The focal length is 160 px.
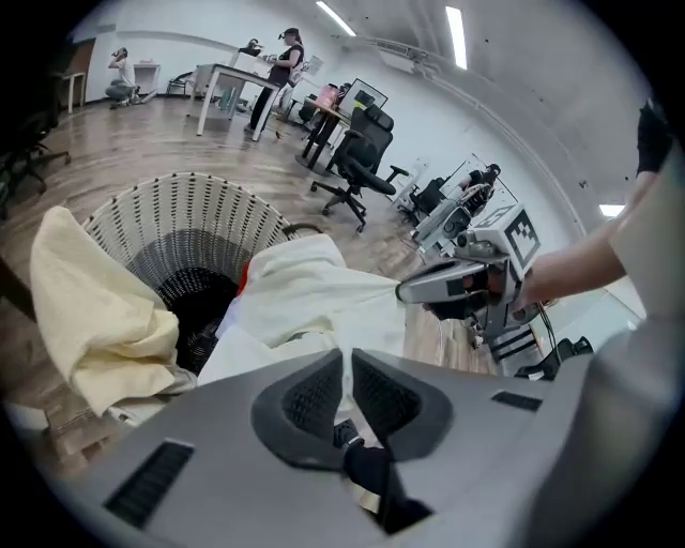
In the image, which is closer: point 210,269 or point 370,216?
point 210,269

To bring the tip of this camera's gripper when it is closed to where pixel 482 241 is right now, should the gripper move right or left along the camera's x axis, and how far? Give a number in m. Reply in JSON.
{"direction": "right", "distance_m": 0.161}

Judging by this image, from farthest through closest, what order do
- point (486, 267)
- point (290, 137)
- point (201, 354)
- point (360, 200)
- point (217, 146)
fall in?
point (290, 137) > point (360, 200) > point (217, 146) > point (201, 354) > point (486, 267)

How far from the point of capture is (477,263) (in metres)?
0.146

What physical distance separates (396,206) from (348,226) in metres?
2.595

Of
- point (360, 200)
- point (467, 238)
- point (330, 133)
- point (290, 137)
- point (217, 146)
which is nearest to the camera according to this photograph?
point (467, 238)

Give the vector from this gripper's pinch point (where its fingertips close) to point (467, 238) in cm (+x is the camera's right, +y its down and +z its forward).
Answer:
(15.3, -10.0, 6.8)

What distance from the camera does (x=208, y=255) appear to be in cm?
37.3

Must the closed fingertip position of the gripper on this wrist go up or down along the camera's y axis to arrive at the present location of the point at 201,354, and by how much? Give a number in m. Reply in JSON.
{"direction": "down", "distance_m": 0.189}

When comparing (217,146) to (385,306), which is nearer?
(385,306)

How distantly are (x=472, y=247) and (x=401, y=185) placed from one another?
3.799m

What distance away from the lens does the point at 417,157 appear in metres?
2.923

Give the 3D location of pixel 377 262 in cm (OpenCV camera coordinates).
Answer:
(27.3, -9.0, 130.1)

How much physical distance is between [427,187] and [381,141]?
217.4cm

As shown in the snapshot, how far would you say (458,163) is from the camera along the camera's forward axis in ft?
8.478

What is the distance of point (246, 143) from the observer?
1.361m

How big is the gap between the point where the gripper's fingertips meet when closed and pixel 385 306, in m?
0.092

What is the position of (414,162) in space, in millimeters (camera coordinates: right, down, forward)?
(1558, -2466, 2972)

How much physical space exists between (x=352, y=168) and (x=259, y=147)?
4.411 ft

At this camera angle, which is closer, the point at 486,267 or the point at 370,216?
the point at 486,267

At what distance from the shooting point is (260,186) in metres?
1.023

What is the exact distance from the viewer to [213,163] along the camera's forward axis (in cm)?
87.9

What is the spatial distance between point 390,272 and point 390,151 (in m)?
3.480

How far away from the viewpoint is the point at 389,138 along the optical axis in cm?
138.1

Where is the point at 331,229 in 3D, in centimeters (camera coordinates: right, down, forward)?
(-9.7, -33.9, 120.5)

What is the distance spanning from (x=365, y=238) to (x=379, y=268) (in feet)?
1.140

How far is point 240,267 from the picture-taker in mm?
399
